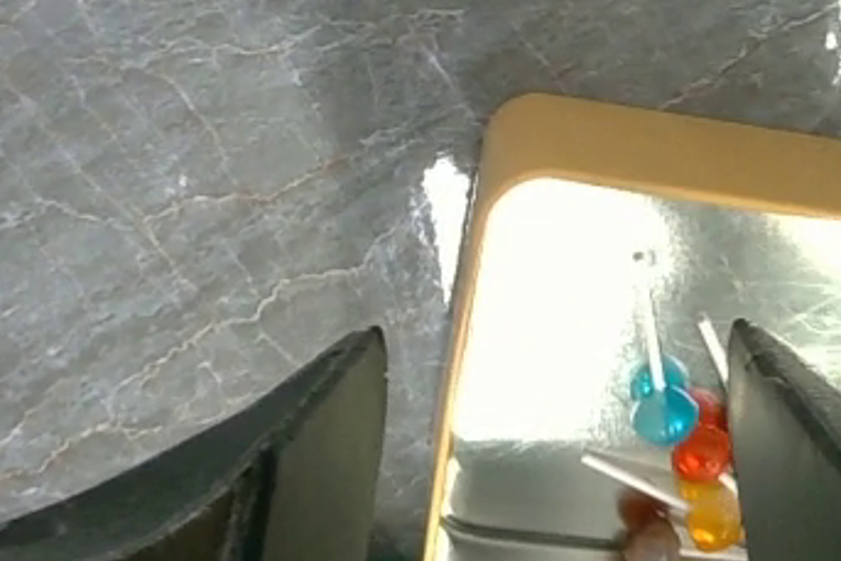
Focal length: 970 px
Please estimate how far the rectangular gold tin at <798, 148> lies ahead of the gripper tips along its pointing axis. (in millimeters)
57 millimeters
side-to-side offset of the rectangular gold tin at <798, 148> from fingertips
(in millimeters)
Right by 49 millimeters
